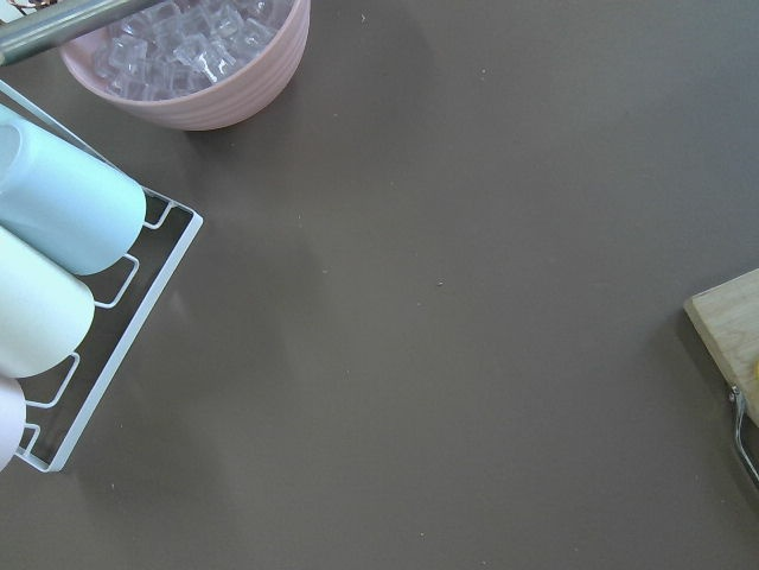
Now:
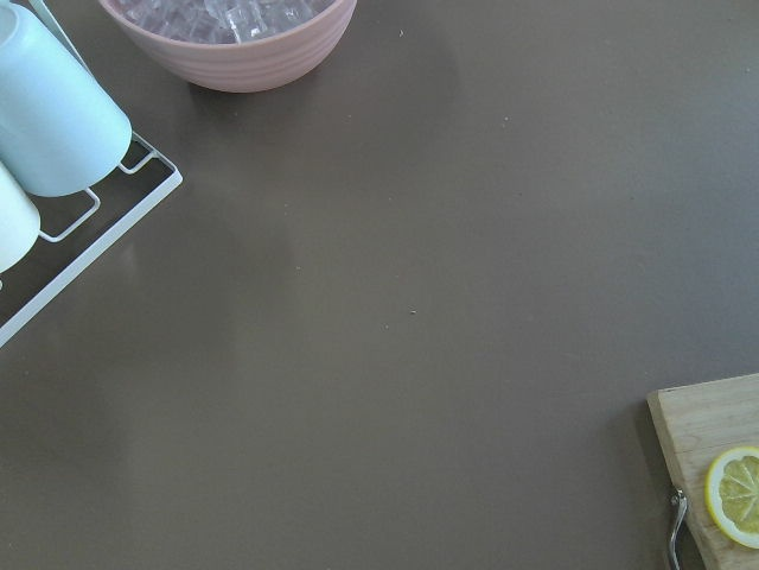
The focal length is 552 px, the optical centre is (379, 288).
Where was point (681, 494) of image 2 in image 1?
[736, 390]
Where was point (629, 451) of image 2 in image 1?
[677, 361]
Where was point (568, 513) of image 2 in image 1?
[630, 433]
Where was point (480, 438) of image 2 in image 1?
[531, 384]
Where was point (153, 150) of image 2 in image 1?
[170, 201]
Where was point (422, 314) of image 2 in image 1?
[449, 283]
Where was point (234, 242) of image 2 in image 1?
[263, 264]
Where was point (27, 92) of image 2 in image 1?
[47, 192]
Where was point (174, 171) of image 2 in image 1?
[194, 214]
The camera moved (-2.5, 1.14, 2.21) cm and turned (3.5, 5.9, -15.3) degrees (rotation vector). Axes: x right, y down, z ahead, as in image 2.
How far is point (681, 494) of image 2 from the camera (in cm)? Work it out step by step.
Match in image 1: (736, 390)
Lens distortion: small
With the camera's turn undone = (736, 390) rotated by (-3.5, -5.9, 15.3) degrees = (625, 499)
Disparity in x = 625 - 681 = -56 px
Pixels from centre = 625 - 379 = 246 px
Depth = (focal length · move right - pixels from centre · move ahead) / disparity = (552 · (-2.5) - 246 · 2.21) / (-56) = (-1380 - 543.66) / (-56) = -1923.66 / (-56) = 34.4 cm
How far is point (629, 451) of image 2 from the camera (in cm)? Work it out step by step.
Match in image 1: (677, 361)
Lens distortion: small
With the camera's turn undone = (677, 361) rotated by (-3.5, -5.9, 15.3) degrees = (579, 458)
Disparity in x = 579 - 629 = -50 px
Pixels from centre = 579 - 379 = 200 px
Depth = (focal length · move right - pixels from centre · move ahead) / disparity = (552 · (-2.5) - 200 · 2.21) / (-50) = (-1380 - 442) / (-50) = -1822 / (-50) = 36.4 cm
